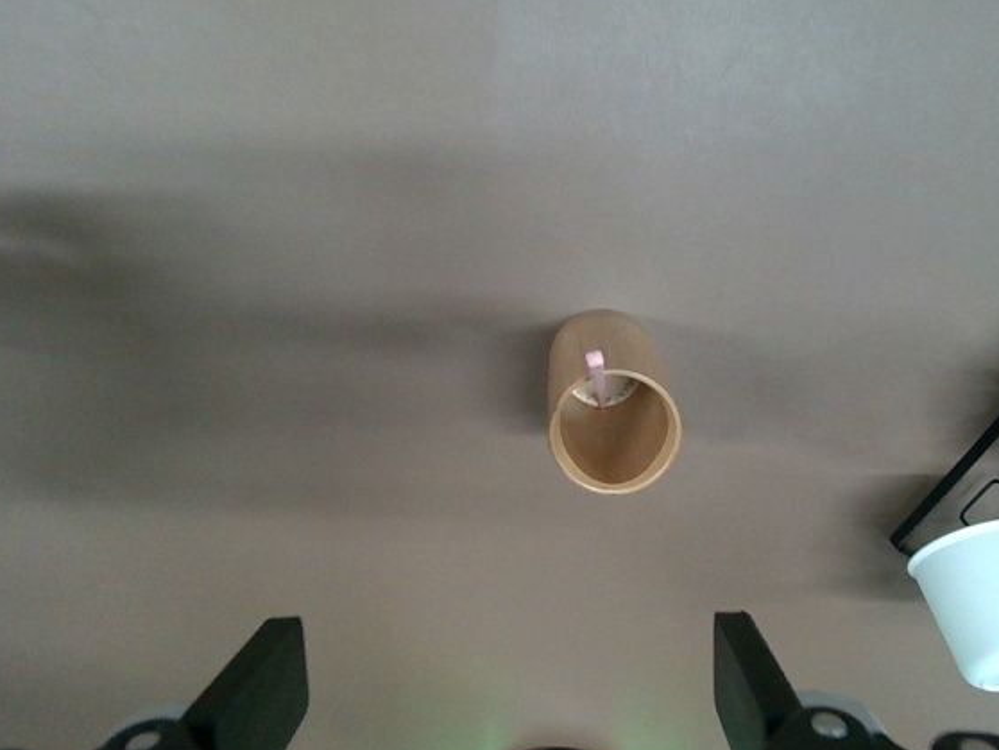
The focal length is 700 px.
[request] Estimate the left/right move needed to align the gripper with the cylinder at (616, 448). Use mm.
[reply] 52 mm to the right.
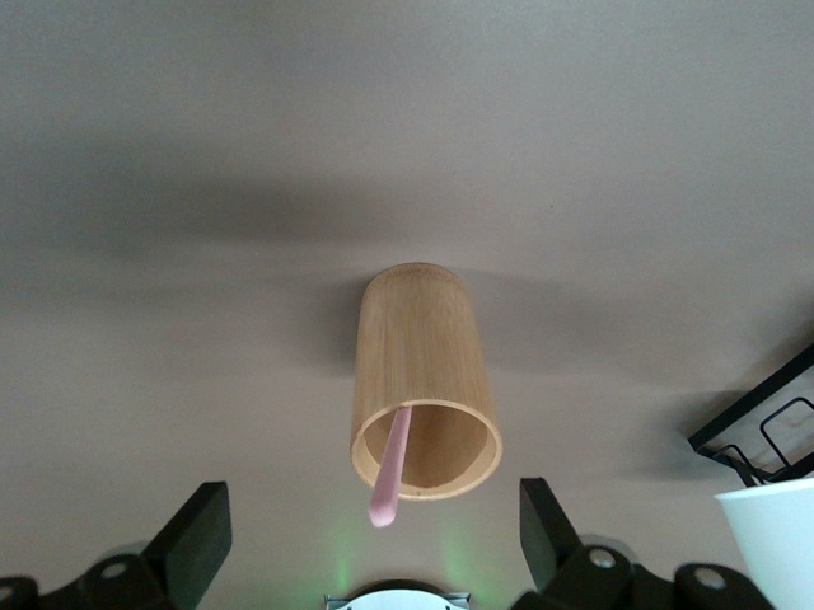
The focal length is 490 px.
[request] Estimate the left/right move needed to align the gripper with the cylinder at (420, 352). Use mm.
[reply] 17 mm to the right.
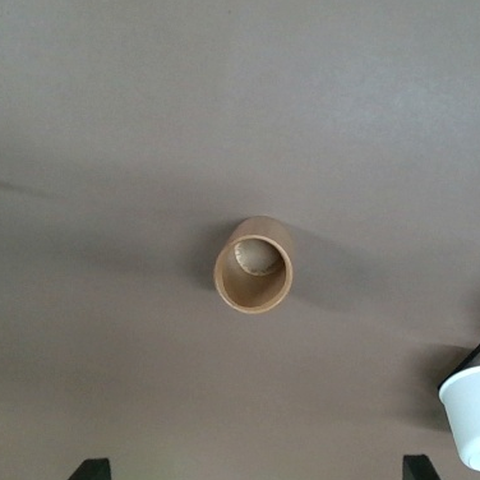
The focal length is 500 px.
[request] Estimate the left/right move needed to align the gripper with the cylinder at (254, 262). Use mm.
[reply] 30 mm to the left.
